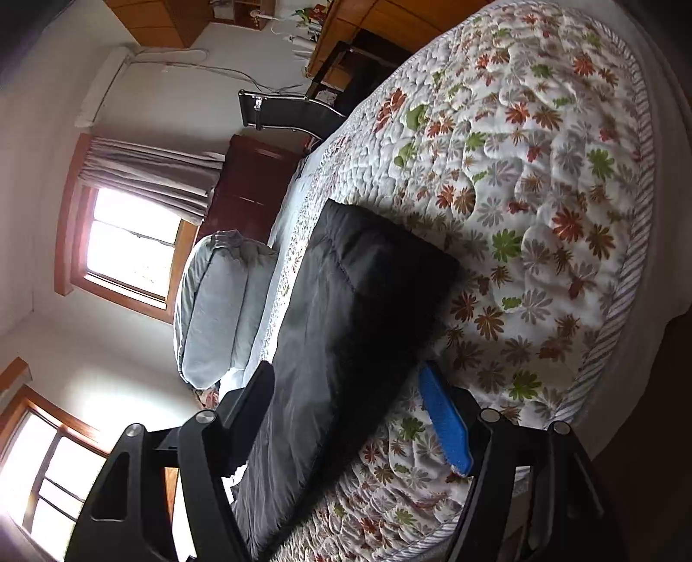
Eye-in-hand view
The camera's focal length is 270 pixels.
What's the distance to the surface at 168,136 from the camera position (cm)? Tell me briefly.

Around 148.2 centimeters.

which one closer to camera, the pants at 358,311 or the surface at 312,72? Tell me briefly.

Should be the pants at 358,311.

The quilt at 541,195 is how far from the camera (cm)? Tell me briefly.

Estimated at 7.9 centimeters.

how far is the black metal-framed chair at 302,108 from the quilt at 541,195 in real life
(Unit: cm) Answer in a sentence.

That's roughly 129.8 centimeters.

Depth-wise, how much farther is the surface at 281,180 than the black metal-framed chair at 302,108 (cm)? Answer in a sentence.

I'd say 72.0 centimeters.

